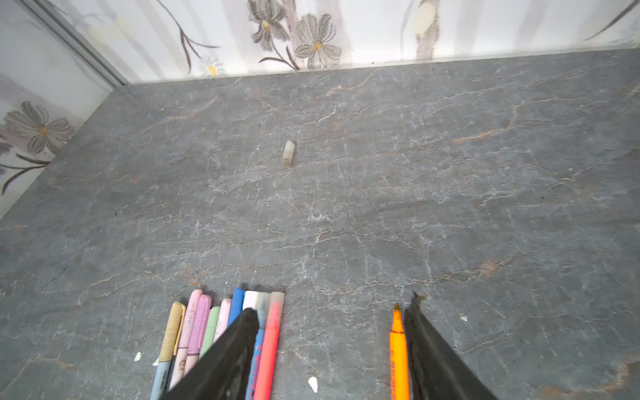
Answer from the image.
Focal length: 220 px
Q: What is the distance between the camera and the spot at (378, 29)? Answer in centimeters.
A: 42.7 cm
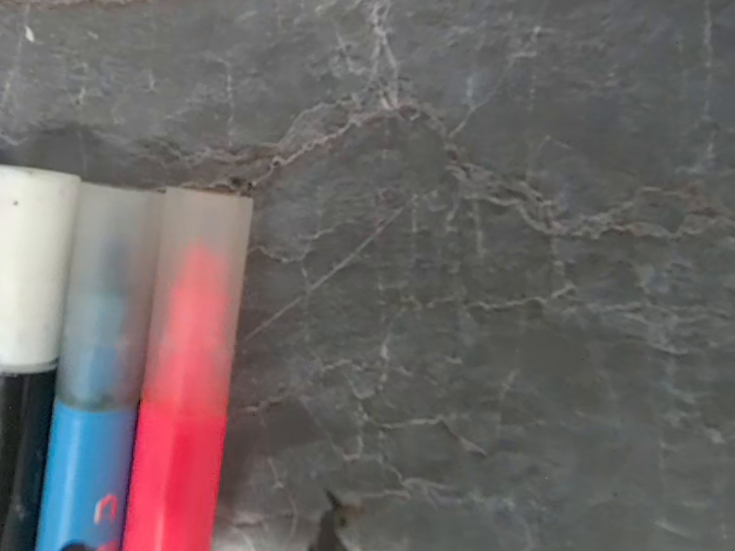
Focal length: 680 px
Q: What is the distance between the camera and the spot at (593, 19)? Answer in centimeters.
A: 12.9 cm
